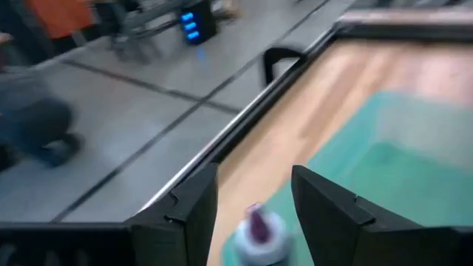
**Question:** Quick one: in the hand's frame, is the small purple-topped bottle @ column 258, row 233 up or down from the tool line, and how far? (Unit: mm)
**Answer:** down: 43

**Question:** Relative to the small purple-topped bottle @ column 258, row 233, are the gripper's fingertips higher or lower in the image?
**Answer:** higher

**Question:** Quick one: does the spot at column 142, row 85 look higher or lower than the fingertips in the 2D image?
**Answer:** higher

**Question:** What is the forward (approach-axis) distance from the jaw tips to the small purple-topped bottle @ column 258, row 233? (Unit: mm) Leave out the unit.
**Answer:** 12

